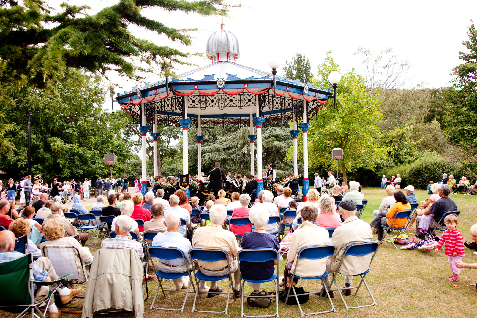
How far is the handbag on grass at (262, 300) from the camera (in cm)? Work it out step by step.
Edges: (247, 297), (272, 300)
Physical span ≈ 30.3 cm
Apparent span = √((272 − 247)² + (300 − 297)²) = 25 px
Focal length ≈ 330 px
Distance from the camera = focal length × physical span ÷ apparent span = 330 × 30.3 ÷ 25 = 400.0 cm
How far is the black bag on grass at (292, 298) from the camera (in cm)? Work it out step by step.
Edges: (279, 298), (309, 295)
Physical span ≈ 37.7 cm
Apparent span = √((309 − 279)² + (298 − 295)²) = 30 px
Distance from the camera = focal length × physical span ÷ apparent span = 330 × 37.7 ÷ 30 = 414.7 cm
